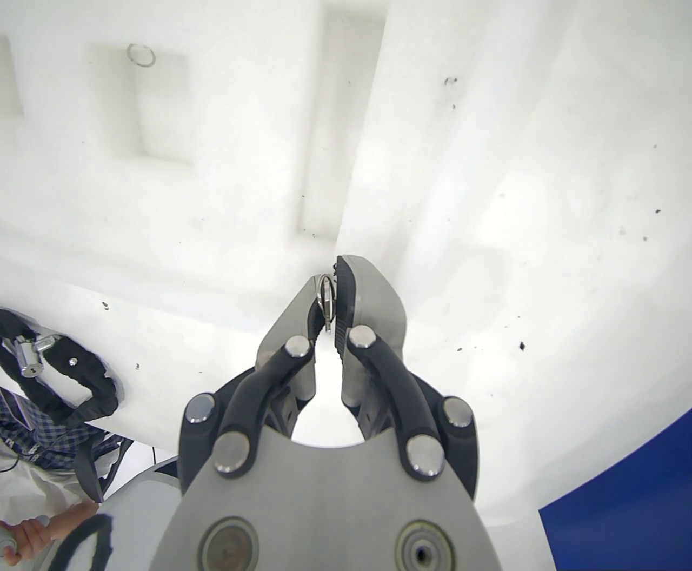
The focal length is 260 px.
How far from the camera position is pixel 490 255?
0.153m

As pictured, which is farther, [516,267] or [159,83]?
[516,267]

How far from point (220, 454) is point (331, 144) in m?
0.126

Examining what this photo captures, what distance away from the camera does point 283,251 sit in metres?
0.156

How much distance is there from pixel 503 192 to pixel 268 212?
13.0 cm

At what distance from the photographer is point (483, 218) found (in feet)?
0.463

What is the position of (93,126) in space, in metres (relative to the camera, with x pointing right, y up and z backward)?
(-0.135, 0.084, -0.133)

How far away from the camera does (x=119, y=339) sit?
0.251 m

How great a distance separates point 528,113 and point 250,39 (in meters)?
0.129

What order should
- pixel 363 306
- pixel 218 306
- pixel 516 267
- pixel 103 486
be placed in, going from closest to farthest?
pixel 363 306 → pixel 516 267 → pixel 218 306 → pixel 103 486

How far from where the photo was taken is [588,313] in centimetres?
16.4

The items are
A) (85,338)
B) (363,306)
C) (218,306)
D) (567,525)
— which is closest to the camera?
(363,306)

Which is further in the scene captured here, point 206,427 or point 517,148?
point 517,148

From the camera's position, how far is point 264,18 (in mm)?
101

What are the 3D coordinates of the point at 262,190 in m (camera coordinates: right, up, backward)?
(-0.041, 0.048, -0.140)

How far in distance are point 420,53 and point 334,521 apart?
0.151 metres

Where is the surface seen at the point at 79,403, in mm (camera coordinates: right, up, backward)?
(-373, -183, -349)

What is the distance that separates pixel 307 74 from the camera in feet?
0.359

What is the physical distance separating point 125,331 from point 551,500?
576 mm

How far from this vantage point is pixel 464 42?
9.1cm

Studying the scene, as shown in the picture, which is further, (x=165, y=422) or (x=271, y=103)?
(x=165, y=422)

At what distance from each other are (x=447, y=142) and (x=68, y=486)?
3.509 ft

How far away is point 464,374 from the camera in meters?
0.210
